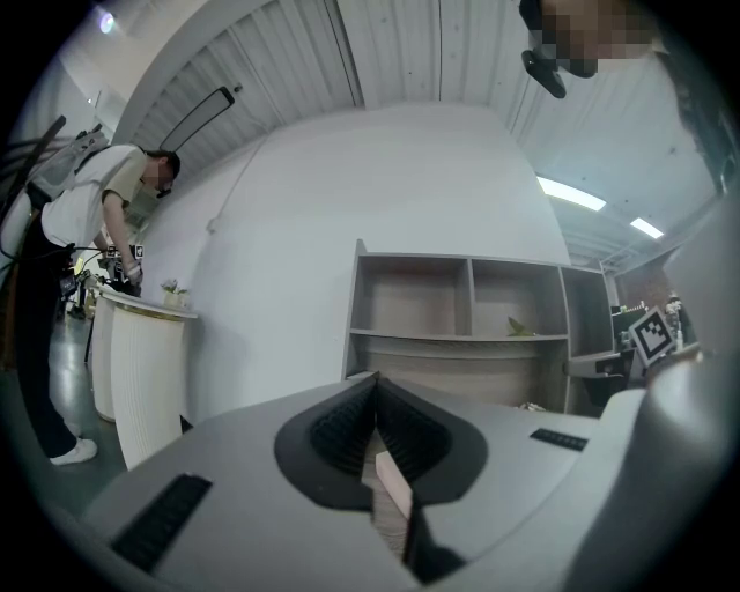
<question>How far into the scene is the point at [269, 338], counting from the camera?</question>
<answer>61.1 cm from the camera.</answer>
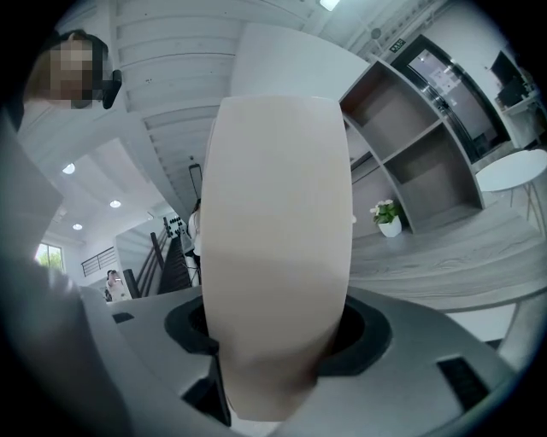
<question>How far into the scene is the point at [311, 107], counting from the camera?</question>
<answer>7.4 cm from the camera.</answer>
